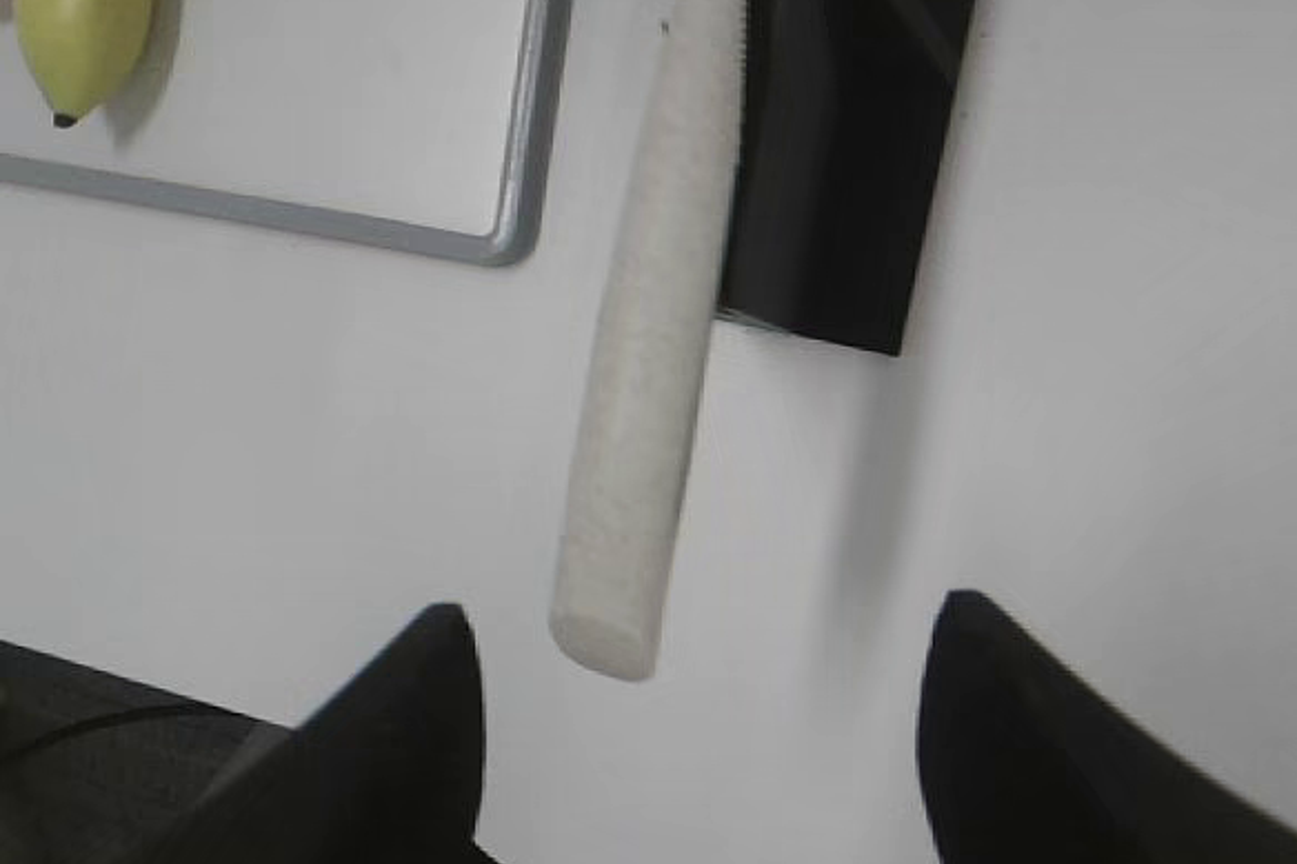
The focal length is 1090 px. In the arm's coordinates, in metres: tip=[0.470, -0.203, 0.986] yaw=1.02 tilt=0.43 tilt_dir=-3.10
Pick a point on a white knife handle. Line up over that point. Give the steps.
White knife handle: pixel (658, 300)
Spot straight below the gripper: (866, 495)
Gap right in the image ~ -0.022 m
Gap up in the image ~ 0.047 m
Image right, in the arm's axes = (cos(yaw), sin(yaw)) = (cos(1.02), sin(1.02)) = (0.523, 0.852)
Image up, in the arm's axes = (-sin(yaw), cos(yaw)) = (-0.852, 0.523)
Move = gap right * image right + gap up * image up = -0.022 * (0.523, 0.852) + 0.047 * (-0.852, 0.523) = (-0.052, 0.006) m
Target = tip + move = (0.470, -0.203) + (-0.052, 0.006) = (0.418, -0.197) m
Length of the move = sqrt((-0.052)**2 + 0.006**2) = 0.052 m
Lined up already (within 0.02 m)? 0.052 >= 0.02, so no
